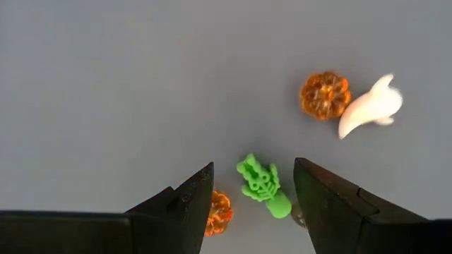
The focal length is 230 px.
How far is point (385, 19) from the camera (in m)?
0.116
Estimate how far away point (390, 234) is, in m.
0.049
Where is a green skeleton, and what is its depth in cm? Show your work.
Pixel: (263, 185)
Edge pixels: (249, 155), (274, 217)
Apparent span = √((274 − 249)² + (217 − 155)²) = 67 px
Physical span ≈ 3.5 cm
Depth = focal length × physical span / apparent span = 230 × 3.5 / 67 = 12.0 cm
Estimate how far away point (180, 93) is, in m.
0.122
